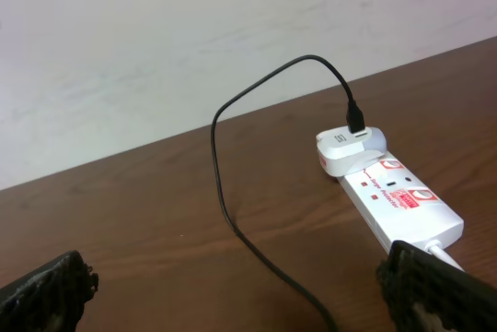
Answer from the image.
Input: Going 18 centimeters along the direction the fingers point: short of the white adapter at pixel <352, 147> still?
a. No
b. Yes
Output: b.
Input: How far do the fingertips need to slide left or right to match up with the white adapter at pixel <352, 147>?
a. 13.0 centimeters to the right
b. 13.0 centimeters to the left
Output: a.
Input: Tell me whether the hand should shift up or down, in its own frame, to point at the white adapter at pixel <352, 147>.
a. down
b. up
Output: a.
